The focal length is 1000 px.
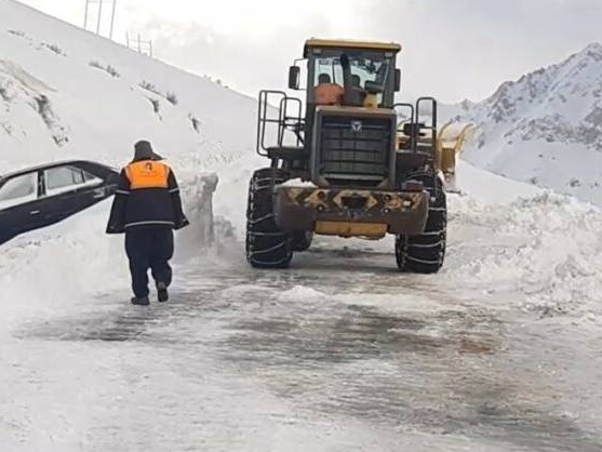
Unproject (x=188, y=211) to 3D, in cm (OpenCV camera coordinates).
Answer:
(-157, -20, 1402)

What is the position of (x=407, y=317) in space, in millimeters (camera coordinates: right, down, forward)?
(988, 843, 9242)

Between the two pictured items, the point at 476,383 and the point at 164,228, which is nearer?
the point at 476,383

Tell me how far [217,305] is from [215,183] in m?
5.69

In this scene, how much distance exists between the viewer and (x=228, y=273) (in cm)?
1256

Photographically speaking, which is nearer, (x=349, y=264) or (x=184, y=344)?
(x=184, y=344)

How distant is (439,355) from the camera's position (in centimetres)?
747

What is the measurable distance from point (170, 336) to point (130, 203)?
2.22 meters

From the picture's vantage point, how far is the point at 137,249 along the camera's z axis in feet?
31.7

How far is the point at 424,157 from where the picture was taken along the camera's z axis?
13.4 m

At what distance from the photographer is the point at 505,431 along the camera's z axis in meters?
5.44

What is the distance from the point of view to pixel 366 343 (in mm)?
7846

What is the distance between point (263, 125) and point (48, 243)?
12.8 feet

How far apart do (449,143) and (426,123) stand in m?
4.48

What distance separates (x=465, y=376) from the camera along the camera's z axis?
267 inches

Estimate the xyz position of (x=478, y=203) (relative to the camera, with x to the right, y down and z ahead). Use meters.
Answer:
(3.91, -0.49, 22.05)

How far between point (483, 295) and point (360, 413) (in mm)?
5507

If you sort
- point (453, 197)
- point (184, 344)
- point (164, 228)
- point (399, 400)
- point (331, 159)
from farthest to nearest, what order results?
point (453, 197)
point (331, 159)
point (164, 228)
point (184, 344)
point (399, 400)

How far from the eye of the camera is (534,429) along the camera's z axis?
5521 millimetres

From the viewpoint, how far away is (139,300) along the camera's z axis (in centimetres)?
952

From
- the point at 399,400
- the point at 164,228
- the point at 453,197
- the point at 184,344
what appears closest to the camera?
the point at 399,400

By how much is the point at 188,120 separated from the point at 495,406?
32.5 meters

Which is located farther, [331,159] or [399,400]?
[331,159]
